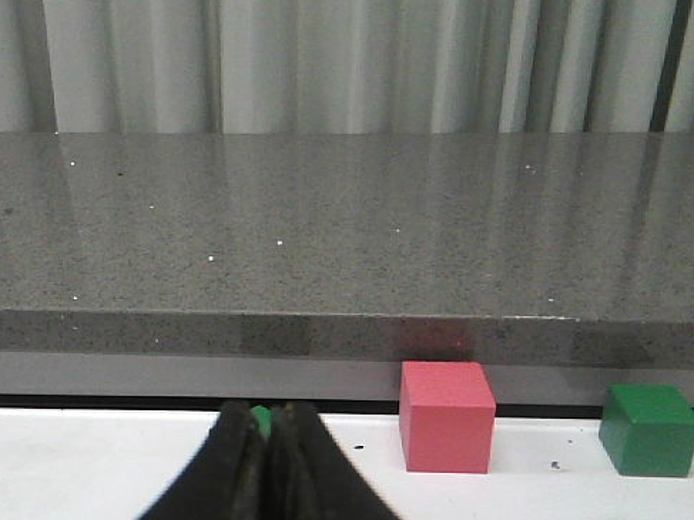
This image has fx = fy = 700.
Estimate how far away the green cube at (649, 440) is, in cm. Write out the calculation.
True span ≈ 6.6 cm
Edges: (648, 474), (652, 384)
Span in pixels = √((652 - 648)² + (474 - 384)²) = 90 px
Distance = focal length × true span / span in pixels = 700 × 6.6 / 90 = 51.3 cm
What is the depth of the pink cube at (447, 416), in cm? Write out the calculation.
True span ≈ 8.2 cm
Edges: (447, 362), (447, 472)
Span in pixels = 472 - 362 = 110 px
Distance = focal length × true span / span in pixels = 700 × 8.2 / 110 = 52.2 cm
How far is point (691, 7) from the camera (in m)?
1.027
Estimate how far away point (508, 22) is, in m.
1.065
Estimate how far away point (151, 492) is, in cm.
51.1
